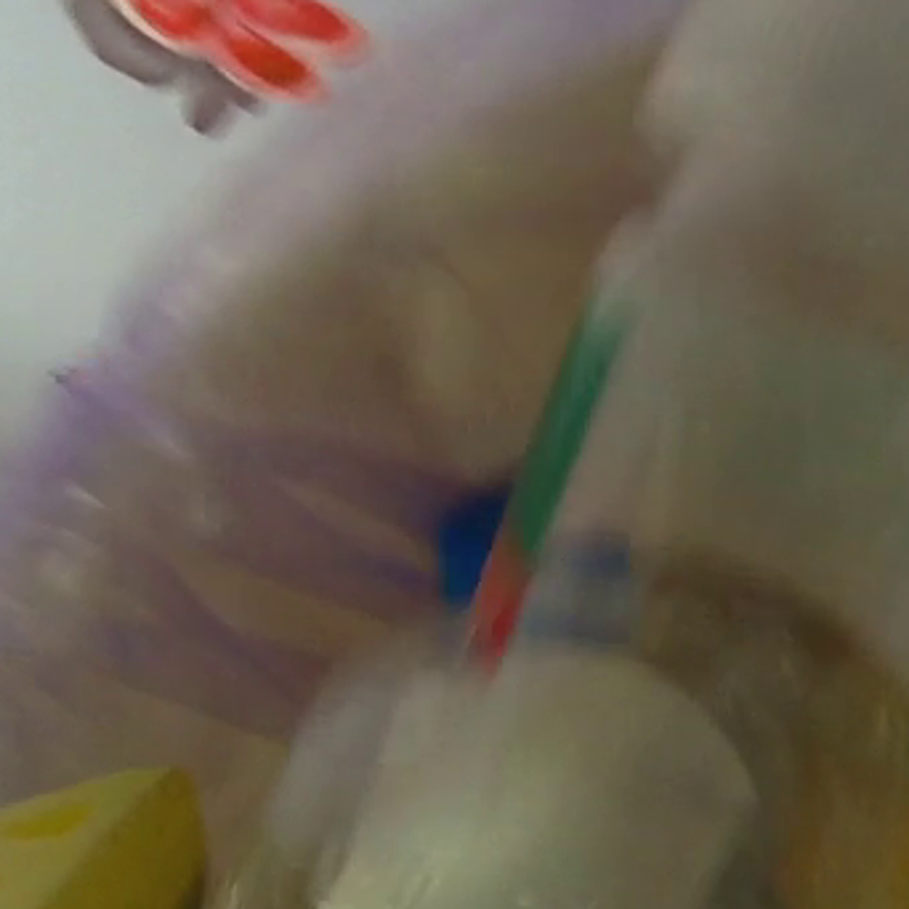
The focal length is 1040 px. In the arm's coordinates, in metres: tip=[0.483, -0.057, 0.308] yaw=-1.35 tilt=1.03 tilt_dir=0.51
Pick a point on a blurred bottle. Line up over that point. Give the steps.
Blurred bottle: at (811, 458)
Spot straight below the gripper: (571, 808)
Error right in the picture ≈ 0.028 m
Error up in the picture ≈ 0.024 m
Picture right, in the arm's axes = (cos(yaw), sin(yaw)) = (cos(-1.35), sin(-1.35)) = (0.219, -0.976)
Picture up, in the arm's axes = (-sin(yaw), cos(yaw)) = (0.976, 0.219)
Move = error right × picture right + error up × picture up = 0.028 × (0.219, -0.976) + 0.024 × (0.976, 0.219) = (0.030, -0.022) m
Goal = tip + move = (0.483, -0.057) + (0.030, -0.022) = (0.513, -0.079) m
Length of the move = √(0.030² + (-0.022)²) = 0.037 m
Lined up before moving (within 0.02 m)? 0.037 ≥ 0.02, so no
